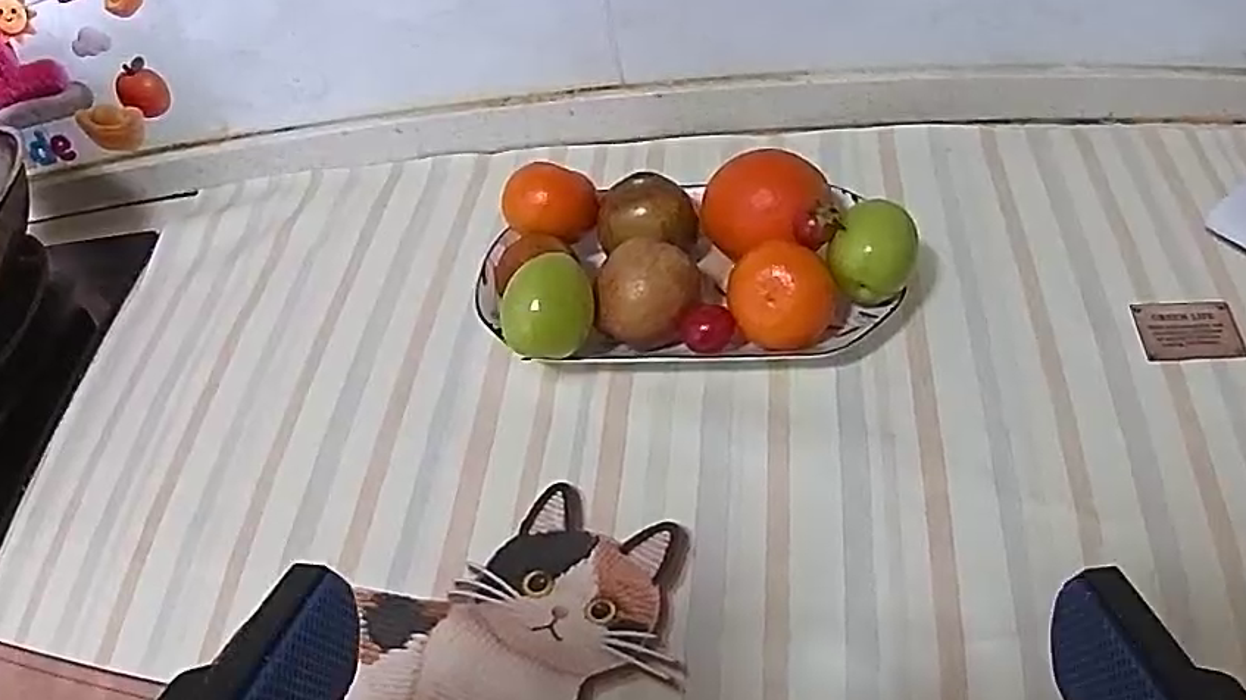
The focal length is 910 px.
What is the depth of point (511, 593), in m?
0.464
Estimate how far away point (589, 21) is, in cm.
66.9
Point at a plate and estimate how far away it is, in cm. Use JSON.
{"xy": [858, 322], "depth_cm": 54.9}
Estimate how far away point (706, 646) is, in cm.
43.3
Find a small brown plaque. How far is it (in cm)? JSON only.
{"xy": [1193, 328], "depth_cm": 53.3}
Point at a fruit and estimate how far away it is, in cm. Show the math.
Position in the image: (784, 296)
Opposite edges: (754, 247), (809, 346)
Span in the image = sqrt((809 - 754)^2 + (346 - 247)^2) = 113 px
Actual span: about 6.5 cm
Depth = focal length * actual span / span in the image = 910 * 6.5 / 113 = 52.3 cm
